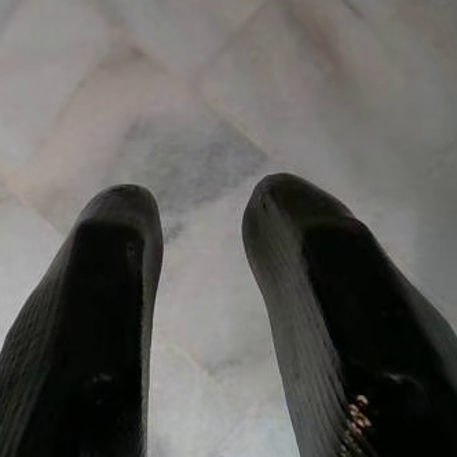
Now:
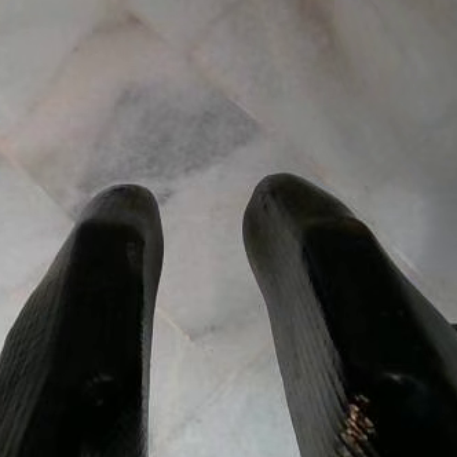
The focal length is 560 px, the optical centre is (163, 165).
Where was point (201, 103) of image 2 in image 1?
[209, 135]
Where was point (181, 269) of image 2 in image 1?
[196, 302]
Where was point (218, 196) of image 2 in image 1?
[230, 227]
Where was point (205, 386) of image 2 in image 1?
[226, 421]
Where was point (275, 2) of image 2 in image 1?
[279, 31]
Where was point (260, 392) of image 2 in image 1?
[282, 427]
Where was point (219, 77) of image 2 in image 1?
[226, 108]
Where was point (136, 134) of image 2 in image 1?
[145, 168]
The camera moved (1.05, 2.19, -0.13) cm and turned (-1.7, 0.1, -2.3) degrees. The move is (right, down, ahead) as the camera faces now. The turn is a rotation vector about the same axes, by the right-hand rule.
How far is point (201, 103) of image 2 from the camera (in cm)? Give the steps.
In image 1: (209, 135)
Lens distortion: small
With the camera's turn undone = (209, 135) rotated by (1.7, -0.1, 2.3) degrees = (210, 120)
Disparity in y = 120 - 103 = 17 px
Pixels from centre = 120 - 165 = -45 px
Depth = (focal length * move down - pixels from centre * move ahead) / disparity = (560 * 2.19 - (-45) * (-0.13)) / 17 = (1226.4 - 5.85) / 17 = 1220.55 / 17 = 71.8 cm
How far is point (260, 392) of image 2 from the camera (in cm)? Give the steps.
In image 1: (282, 427)
Lens distortion: small
With the camera's turn undone = (282, 427) rotated by (1.7, -0.1, 2.3) degrees = (269, 411)
Disparity in y = 411 - 392 = 19 px
Pixels from centre = 411 - 165 = 246 px
Depth = (focal length * move down - pixels from centre * move ahead) / disparity = (560 * 2.19 - 246 * (-0.13)) / 19 = (1226.4 - (-31.98)) / 19 = 1258.38 / 19 = 66.2 cm
